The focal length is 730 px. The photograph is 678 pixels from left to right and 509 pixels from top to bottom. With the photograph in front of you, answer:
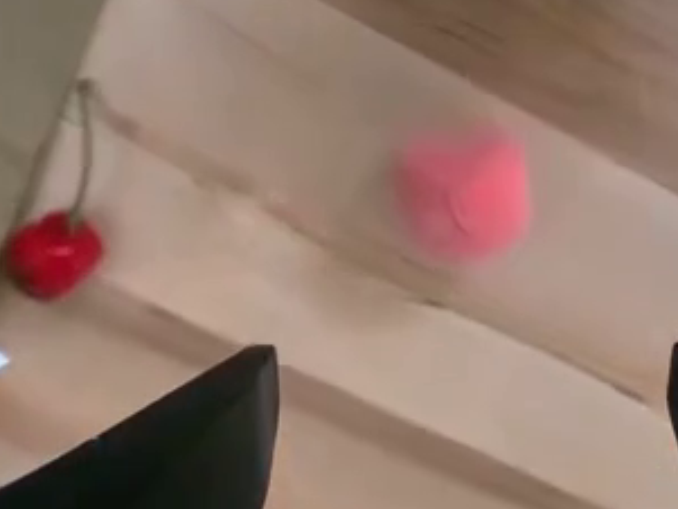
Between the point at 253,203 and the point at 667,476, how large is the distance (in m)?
0.139

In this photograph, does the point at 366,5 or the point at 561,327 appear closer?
the point at 366,5

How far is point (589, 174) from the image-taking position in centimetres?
17.1

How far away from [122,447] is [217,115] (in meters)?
0.112

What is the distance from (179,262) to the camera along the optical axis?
0.190 meters

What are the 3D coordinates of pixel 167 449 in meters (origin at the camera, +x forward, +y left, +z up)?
(0.074, 0.017, -0.019)

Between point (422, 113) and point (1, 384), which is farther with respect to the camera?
point (1, 384)

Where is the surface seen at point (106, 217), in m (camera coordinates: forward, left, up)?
(0.187, 0.057, 0.009)

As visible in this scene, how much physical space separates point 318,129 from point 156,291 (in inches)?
2.38

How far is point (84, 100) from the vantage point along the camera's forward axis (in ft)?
0.578

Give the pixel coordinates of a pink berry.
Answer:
[462,199]

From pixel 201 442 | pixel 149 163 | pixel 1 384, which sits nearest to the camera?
pixel 201 442

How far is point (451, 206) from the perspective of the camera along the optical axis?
0.574 ft

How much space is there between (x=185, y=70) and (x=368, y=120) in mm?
43

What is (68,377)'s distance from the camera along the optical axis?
207 millimetres

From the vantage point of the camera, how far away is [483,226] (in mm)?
176

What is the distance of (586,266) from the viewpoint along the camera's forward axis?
0.181 metres

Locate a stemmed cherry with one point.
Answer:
(52, 248)

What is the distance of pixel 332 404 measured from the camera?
0.201 metres
